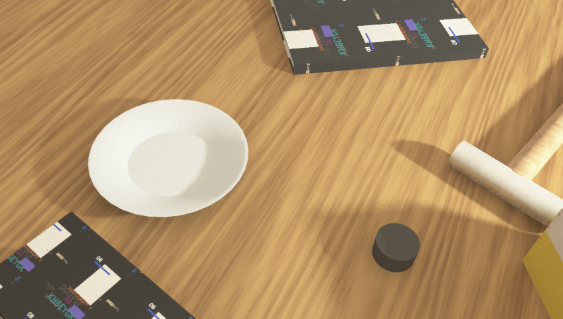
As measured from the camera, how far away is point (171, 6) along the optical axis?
0.660m

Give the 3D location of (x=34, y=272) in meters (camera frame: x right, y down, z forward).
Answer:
(-0.158, 0.072, 0.334)

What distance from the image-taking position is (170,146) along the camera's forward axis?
1.632 feet

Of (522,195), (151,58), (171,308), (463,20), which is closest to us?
(171,308)

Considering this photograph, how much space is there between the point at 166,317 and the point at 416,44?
434 mm

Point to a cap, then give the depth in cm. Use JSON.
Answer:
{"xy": [396, 247], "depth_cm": 41.8}

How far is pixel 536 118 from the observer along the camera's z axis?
55.4 centimetres

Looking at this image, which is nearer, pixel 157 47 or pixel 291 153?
pixel 291 153

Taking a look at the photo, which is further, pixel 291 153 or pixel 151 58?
pixel 151 58

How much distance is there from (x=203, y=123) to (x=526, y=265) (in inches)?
12.38

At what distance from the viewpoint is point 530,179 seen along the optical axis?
1.556 ft

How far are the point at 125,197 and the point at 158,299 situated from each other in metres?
0.142

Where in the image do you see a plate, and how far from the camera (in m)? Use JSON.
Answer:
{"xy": [168, 157], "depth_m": 0.488}

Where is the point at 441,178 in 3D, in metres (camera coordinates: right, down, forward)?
(0.151, 0.018, 0.493)

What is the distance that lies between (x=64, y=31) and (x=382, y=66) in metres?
0.374

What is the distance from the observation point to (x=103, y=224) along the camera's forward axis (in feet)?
1.447

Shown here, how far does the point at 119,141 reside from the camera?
1.604 feet

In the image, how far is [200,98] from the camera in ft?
1.802

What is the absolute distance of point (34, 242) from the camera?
348mm
